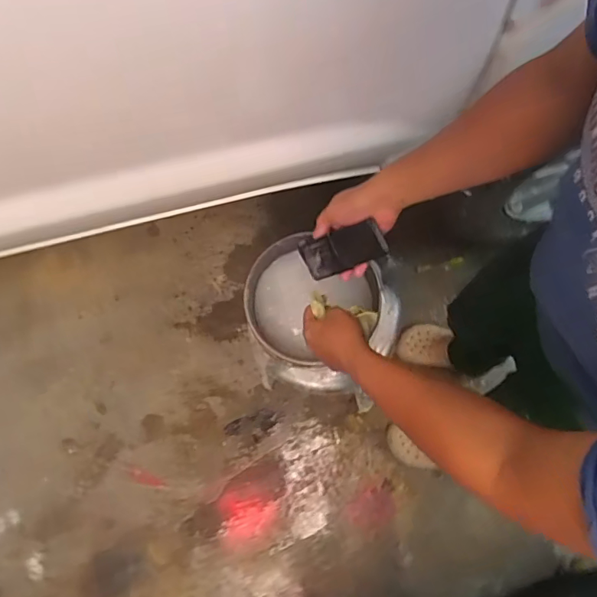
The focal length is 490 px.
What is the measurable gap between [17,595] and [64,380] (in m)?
0.61

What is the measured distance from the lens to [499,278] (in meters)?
0.93

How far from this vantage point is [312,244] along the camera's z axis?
75.2cm

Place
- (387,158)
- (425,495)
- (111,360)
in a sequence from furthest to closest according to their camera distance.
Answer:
(111,360), (425,495), (387,158)

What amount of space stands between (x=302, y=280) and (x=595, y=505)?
64.8cm

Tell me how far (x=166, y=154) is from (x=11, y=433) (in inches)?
49.16

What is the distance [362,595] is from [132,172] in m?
1.27

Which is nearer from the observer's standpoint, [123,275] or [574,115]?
[574,115]

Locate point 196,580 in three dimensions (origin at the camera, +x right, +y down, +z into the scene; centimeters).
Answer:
(-29.0, 80.0, 139.6)

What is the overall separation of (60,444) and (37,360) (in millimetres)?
293

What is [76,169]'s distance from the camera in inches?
27.62

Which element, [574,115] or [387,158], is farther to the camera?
[387,158]

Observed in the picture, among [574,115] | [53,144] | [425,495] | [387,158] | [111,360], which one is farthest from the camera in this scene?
[111,360]

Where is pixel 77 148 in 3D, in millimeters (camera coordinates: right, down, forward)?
(-303, -207, 676)

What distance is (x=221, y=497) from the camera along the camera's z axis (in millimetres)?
1437

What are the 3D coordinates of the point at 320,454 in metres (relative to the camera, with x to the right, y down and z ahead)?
(0.065, 0.461, 1.457)

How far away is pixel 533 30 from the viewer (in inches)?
24.85

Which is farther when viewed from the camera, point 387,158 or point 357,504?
point 357,504

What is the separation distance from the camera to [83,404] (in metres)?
1.55

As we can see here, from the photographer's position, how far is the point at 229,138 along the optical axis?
735 mm

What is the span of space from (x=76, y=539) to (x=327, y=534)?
73.0 centimetres

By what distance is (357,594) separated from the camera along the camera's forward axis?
1.37 metres

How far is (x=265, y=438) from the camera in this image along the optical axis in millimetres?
1476
